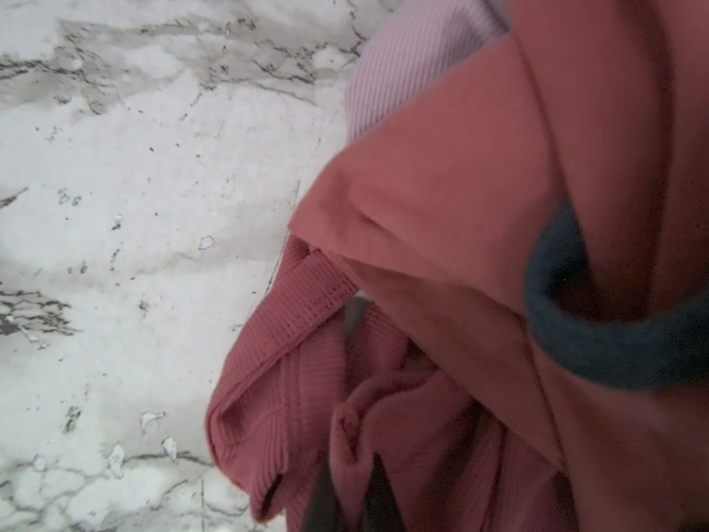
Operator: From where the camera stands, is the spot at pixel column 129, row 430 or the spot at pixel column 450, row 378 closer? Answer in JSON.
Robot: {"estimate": "spot at pixel column 450, row 378"}
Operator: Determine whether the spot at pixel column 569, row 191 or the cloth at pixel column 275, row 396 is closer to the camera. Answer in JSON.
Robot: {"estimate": "spot at pixel column 569, row 191"}
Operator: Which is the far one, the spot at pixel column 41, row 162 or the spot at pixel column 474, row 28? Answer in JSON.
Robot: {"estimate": "spot at pixel column 41, row 162"}
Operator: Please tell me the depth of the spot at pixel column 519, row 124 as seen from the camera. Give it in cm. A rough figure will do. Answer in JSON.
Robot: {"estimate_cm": 8}
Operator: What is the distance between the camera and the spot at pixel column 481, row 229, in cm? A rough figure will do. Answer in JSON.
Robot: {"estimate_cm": 9}
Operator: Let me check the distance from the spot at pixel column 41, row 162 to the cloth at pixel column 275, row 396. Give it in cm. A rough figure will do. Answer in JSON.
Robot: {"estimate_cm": 13}
